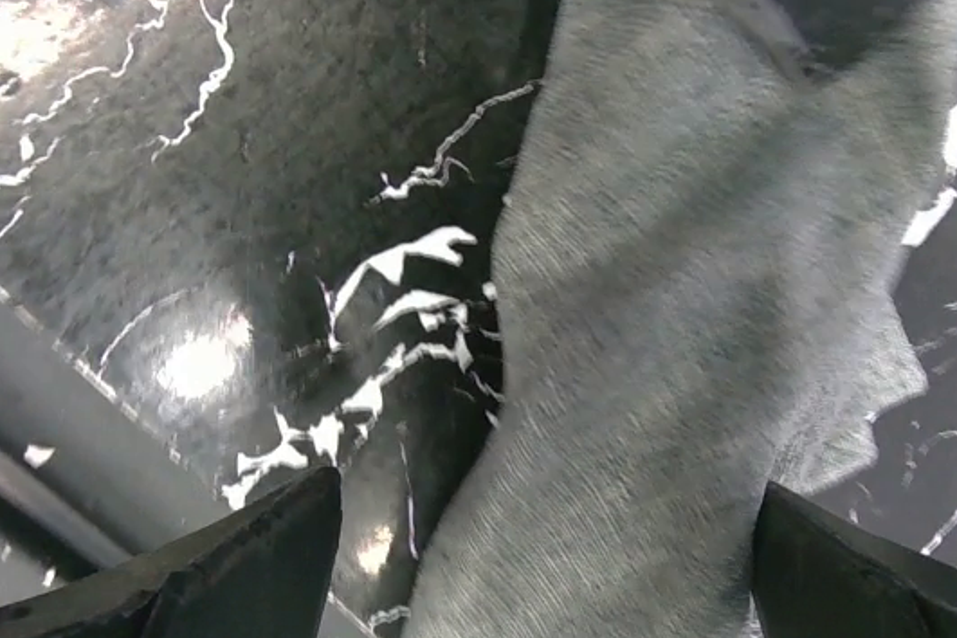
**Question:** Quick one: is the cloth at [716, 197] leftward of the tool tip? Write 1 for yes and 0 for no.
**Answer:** 0

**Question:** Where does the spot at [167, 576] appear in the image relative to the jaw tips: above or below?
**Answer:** below

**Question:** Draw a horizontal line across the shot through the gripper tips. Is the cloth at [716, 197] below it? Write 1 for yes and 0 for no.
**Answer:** 0

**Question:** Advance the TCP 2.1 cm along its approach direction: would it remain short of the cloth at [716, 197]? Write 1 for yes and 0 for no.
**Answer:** 1

